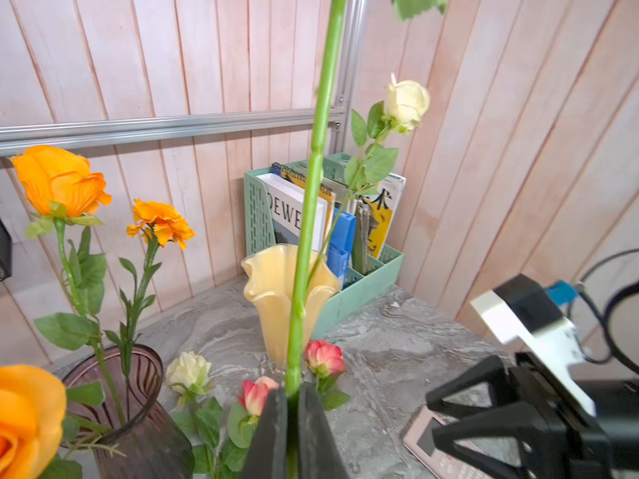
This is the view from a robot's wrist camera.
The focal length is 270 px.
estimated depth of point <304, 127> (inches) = 28.3
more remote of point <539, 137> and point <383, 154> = point <539, 137>
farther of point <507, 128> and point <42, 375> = point <507, 128>
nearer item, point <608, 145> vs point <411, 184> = point <608, 145>
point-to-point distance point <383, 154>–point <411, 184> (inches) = 11.9
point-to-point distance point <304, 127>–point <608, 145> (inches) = 22.4
